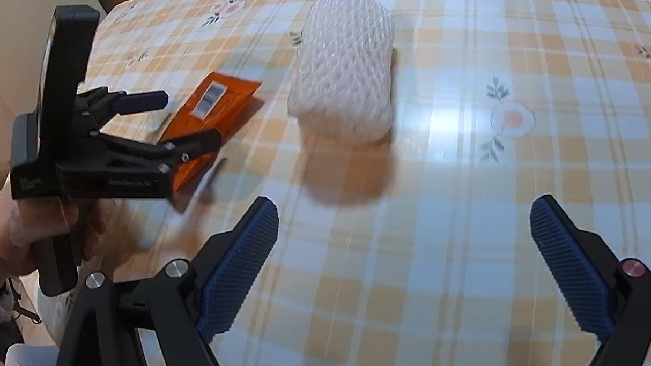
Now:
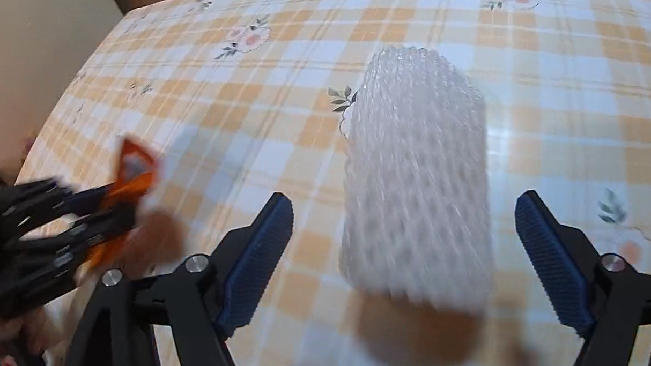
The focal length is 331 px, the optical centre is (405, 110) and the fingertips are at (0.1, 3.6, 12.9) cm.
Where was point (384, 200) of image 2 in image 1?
[315, 61]
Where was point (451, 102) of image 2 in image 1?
[367, 14]
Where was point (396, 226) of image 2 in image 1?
[321, 73]
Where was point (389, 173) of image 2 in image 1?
[319, 49]
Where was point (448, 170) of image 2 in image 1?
[359, 49]
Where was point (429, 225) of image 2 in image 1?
[341, 69]
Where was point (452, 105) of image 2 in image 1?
[367, 16]
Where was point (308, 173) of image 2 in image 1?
[274, 83]
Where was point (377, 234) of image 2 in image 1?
[309, 78]
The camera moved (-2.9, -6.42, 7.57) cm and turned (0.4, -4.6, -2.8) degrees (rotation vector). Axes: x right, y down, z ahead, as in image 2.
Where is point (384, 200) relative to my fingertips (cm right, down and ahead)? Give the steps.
Same point in image 1: (315, 61)
Lens distortion: small
Without the rotation = (315, 61) rotated by (-0.4, 4.6, 2.8) degrees = (345, 61)
Parallax in y = 61 - 200 = -139 px
Pixels from centre = 61 - 110 = -49 px
Depth = (focal length * move down - pixels from centre * move ahead) / parallax = (331 * (-6.42) - (-49) * 7.57) / (-139) = (-2125.02 - (-370.93)) / (-139) = -1754.09 / (-139) = 12.6 cm
Right of the camera = (x - centre x) * depth / focal length = (384 - 405) * 12.6 / 331 = -0.8 cm
Down from the camera = (y - centre y) * depth / focal length = (200 - 110) * 12.6 / 331 = 3.4 cm
From the fingertips = (right, down, depth) - fingertips = (-0.8, 3.4, 12.6) - (0.1, 3.6, 12.9) = (-0.9, -0.2, -0.3) cm
Between the fingers? yes
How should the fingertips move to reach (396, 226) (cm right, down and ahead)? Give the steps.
Same point in image 1: (321, 73)
Lens distortion: small
Without the rotation = (321, 73) rotated by (-0.4, 4.6, 2.8) degrees = (351, 73)
Parallax in y = 73 - 226 = -153 px
Pixels from centre = 73 - 110 = -37 px
Depth = (focal length * move down - pixels from centre * move ahead) / parallax = (331 * (-6.42) - (-37) * 7.57) / (-153) = (-2125.02 - (-280.09)) / (-153) = -1844.93 / (-153) = 12.1 cm
Right of the camera ~ -0.4 cm
Down from the camera ~ 4.4 cm
From the fingertips = (right, down, depth) - fingertips = (-0.4, 4.4, 12.1) - (0.1, 3.6, 12.9) = (-0.5, 0.8, -0.8) cm
Between the fingers? yes
